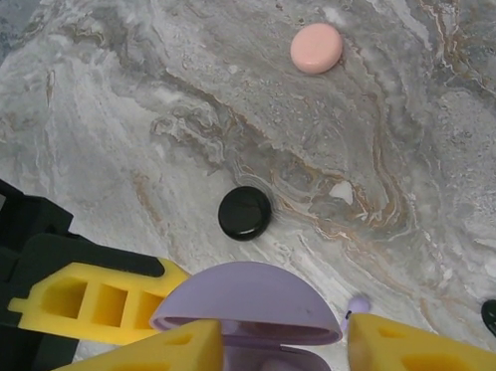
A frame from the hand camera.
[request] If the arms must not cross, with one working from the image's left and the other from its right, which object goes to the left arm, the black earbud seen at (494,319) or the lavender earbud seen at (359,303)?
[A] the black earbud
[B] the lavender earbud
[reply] B
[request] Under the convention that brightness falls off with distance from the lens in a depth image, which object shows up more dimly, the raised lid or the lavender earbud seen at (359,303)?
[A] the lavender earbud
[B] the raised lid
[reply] A
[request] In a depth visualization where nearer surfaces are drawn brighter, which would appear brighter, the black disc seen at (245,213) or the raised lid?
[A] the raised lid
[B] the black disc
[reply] A
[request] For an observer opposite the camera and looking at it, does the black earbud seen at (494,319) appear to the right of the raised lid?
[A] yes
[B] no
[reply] B
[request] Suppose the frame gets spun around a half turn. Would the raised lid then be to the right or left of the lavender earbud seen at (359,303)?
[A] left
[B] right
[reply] B
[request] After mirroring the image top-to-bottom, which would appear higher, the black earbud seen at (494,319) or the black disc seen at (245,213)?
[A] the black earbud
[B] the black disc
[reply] A
